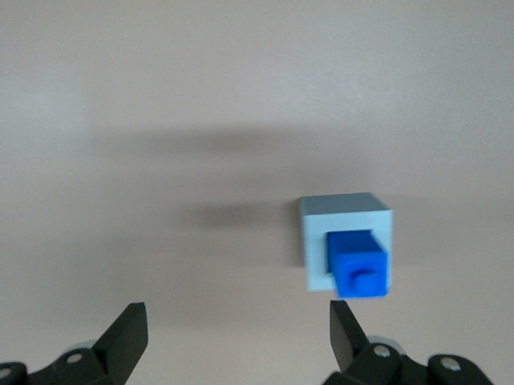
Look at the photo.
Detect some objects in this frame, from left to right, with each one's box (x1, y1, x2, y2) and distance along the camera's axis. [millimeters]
- light blue box: [300, 192, 393, 291], 342 mm
- blue plastic block: [327, 230, 388, 298], 300 mm

